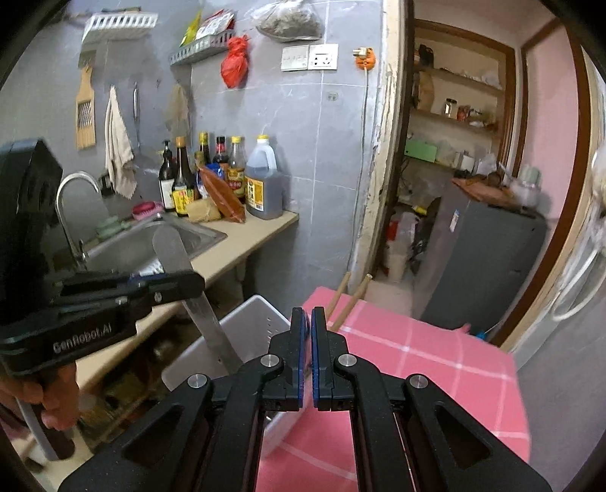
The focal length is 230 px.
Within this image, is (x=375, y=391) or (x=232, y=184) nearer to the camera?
(x=375, y=391)

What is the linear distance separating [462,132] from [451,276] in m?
1.269

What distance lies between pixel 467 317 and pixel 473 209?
0.607m

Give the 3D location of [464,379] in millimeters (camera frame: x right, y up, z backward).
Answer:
(257, -201, -268)

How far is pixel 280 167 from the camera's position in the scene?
0.706 m

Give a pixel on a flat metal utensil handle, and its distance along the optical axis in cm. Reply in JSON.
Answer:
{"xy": [206, 307], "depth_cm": 15.1}

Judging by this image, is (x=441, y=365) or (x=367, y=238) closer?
(x=441, y=365)

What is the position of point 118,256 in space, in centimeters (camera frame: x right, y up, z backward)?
(-60.5, -0.5, -58.2)

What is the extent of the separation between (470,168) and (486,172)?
0.147 metres

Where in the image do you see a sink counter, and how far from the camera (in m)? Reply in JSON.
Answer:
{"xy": [242, 242], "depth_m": 0.591}

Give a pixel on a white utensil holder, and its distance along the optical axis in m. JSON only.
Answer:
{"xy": [242, 333], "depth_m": 0.203}

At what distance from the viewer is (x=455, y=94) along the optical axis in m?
1.215

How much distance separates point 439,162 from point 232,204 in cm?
156.5

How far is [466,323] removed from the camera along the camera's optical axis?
1.027 m

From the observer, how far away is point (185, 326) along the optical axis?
0.762 m

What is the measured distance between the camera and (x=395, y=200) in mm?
1556

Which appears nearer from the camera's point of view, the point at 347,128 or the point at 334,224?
the point at 347,128

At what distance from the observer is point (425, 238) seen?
58.53 inches

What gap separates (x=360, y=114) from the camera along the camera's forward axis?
52.4 cm

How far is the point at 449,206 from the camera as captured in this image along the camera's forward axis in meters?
1.040
